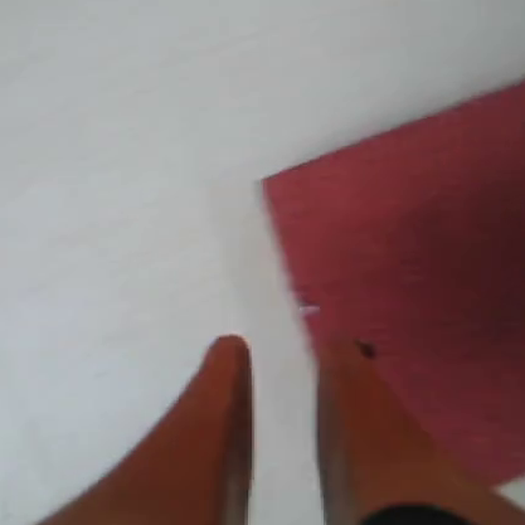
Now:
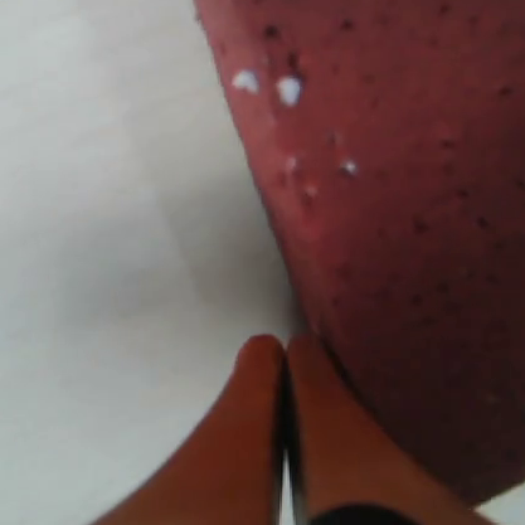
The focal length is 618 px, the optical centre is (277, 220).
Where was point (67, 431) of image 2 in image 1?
[305, 415]
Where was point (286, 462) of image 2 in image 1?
on the gripper
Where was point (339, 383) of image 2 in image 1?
on the gripper
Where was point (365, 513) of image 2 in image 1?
on the gripper
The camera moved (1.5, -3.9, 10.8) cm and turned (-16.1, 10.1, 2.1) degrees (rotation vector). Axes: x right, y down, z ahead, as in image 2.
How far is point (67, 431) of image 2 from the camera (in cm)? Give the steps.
Same point in image 1: (305, 415)
Lens distortion: small
With the camera's turn undone = (305, 415) rotated by (16.1, -10.1, -2.1) degrees = (200, 236)
Parallax in y = 236 - 431 = -195 px
Pixels from centre = 236 - 220 = 16 px
Depth = (focal length * move down - pixels from centre * move ahead) / parallax = (618 * (-3.9) - 16 * 10.8) / (-195) = (-2410.2 - 172.8) / (-195) = -2583 / (-195) = 13.2 cm
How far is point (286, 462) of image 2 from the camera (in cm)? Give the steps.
Same point in image 1: it moves with the camera, so can't triangulate
Estimated depth: about 10.8 cm
